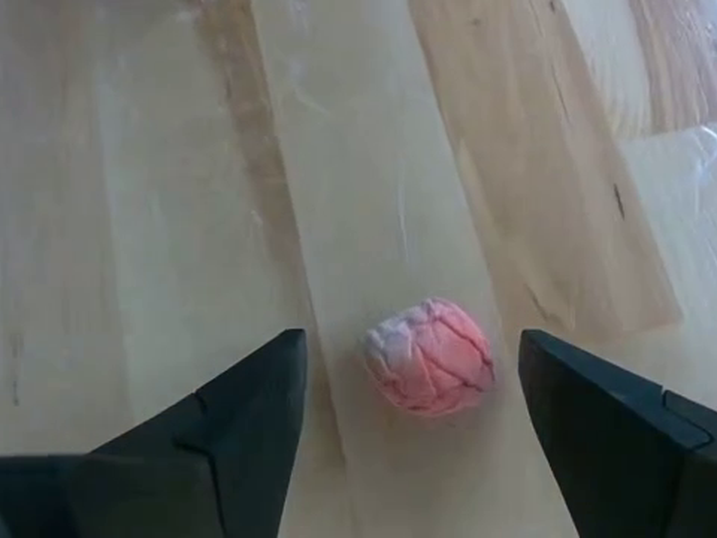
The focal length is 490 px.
**Question:** Does the small pink ball have a width larger than 6 centimetres?
**Answer:** no

